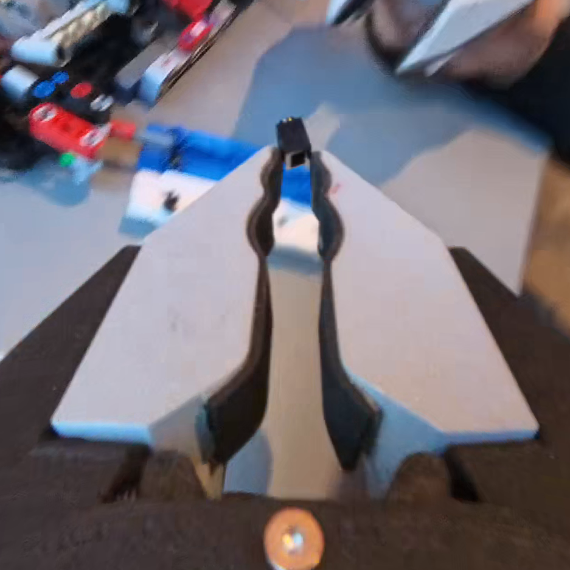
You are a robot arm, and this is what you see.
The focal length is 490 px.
The 3D distance between point (x=162, y=180) and point (x=334, y=368) comes to 0.13 meters.
Between point (x=538, y=135) and point (x=122, y=3), the more distant from the lens is point (x=538, y=135).
Looking through the camera, point (x=334, y=368) is about 0.08 meters away.
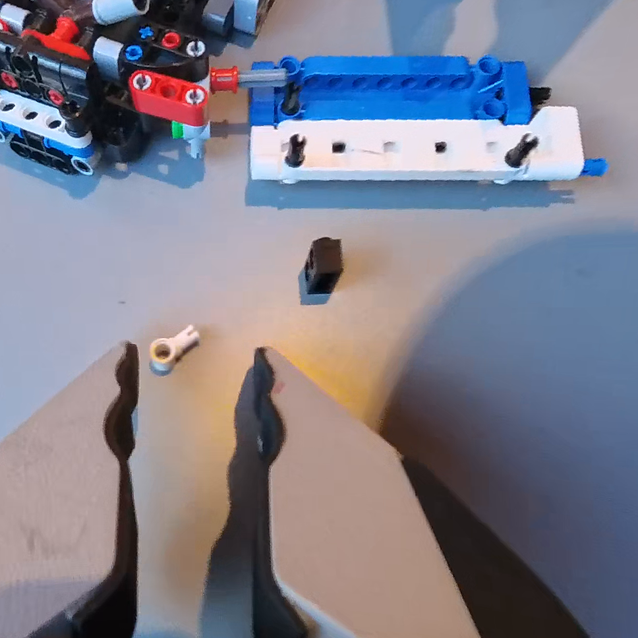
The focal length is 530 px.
The 3D distance between point (x=174, y=455) and point (x=527, y=394) comes to 0.11 meters.
Between point (x=539, y=610) and point (x=345, y=178), the more distant from the lens is point (x=345, y=178).
Looking through the camera, point (x=409, y=200) is about 0.19 meters away.
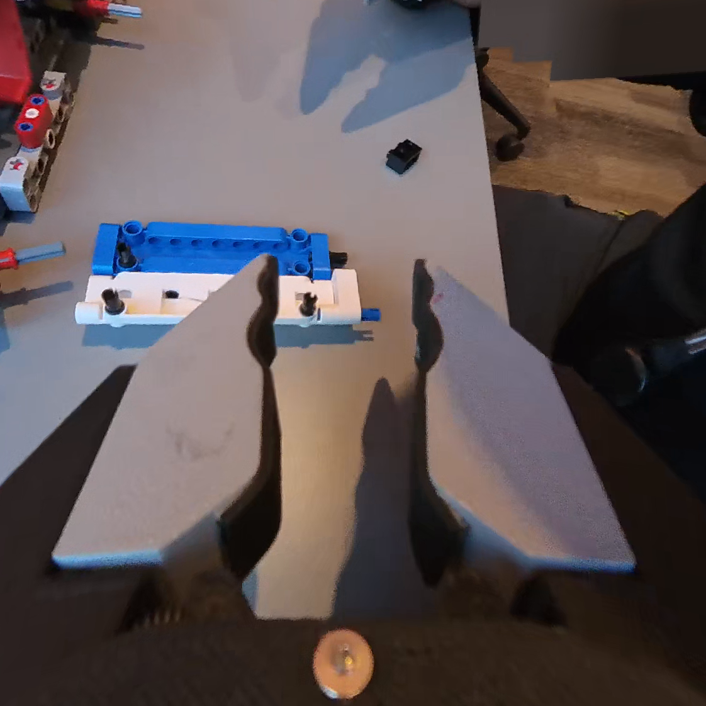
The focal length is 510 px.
The 3D distance between point (x=239, y=315) and point (x=533, y=455) comes to 0.06 meters.
Between point (x=102, y=92) and point (x=543, y=183), the more distant from the lens is point (x=543, y=183).
Looking through the camera, point (x=533, y=455) is about 0.08 meters away.
